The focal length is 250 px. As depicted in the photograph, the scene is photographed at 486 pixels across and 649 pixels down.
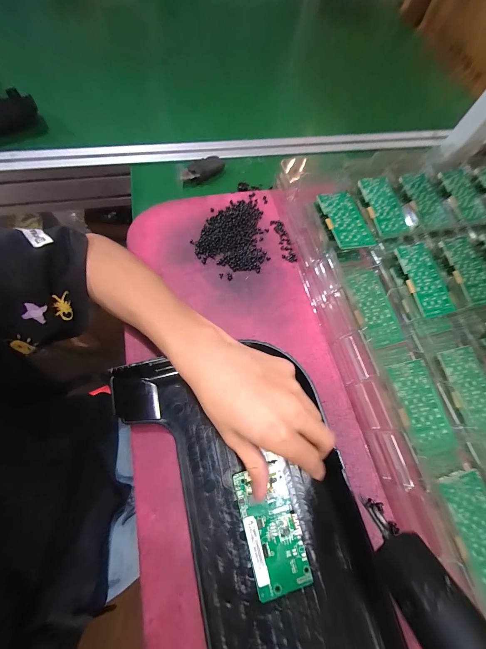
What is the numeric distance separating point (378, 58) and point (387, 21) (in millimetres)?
110

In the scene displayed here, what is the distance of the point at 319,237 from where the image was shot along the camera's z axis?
334 millimetres

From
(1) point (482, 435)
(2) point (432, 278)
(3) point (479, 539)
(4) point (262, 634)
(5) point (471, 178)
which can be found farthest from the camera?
(5) point (471, 178)

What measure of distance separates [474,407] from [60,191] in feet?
2.204

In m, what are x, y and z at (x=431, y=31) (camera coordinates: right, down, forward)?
(0.595, -0.922, 0.781)

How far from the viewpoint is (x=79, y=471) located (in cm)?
33.8

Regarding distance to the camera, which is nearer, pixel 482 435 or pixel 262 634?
pixel 262 634

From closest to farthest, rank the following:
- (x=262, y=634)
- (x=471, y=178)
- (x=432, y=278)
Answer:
(x=262, y=634)
(x=432, y=278)
(x=471, y=178)

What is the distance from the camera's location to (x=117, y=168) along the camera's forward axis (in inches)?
15.76

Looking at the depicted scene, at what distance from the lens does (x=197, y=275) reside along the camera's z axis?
1.043 feet

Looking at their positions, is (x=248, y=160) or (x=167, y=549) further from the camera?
(x=248, y=160)

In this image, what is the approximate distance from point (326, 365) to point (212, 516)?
0.631ft

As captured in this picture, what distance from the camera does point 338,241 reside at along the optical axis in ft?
0.971

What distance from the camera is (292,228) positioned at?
35.2 cm

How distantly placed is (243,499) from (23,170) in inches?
21.82

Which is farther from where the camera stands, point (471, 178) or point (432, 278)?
point (471, 178)

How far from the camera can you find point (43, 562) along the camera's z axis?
0.287 metres

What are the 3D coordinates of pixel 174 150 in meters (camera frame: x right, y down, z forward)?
(-0.117, -0.294, 0.419)

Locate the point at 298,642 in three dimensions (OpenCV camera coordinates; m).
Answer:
(0.045, 0.258, 0.202)

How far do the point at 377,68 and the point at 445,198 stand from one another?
89.4cm

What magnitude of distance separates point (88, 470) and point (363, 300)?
1.426 ft

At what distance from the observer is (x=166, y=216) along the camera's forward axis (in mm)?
353

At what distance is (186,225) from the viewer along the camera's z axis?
0.349 m
